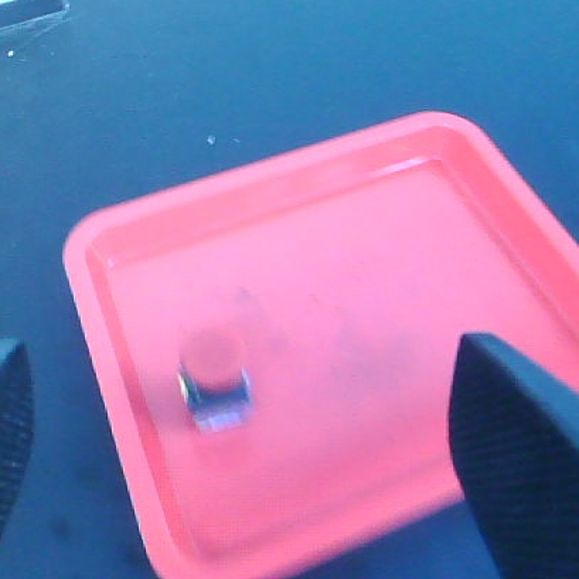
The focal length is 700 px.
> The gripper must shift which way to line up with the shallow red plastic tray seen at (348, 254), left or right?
right
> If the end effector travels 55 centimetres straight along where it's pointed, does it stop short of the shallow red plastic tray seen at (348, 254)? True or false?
false
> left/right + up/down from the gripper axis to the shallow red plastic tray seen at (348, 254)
right 7.9 centimetres and down 14.8 centimetres
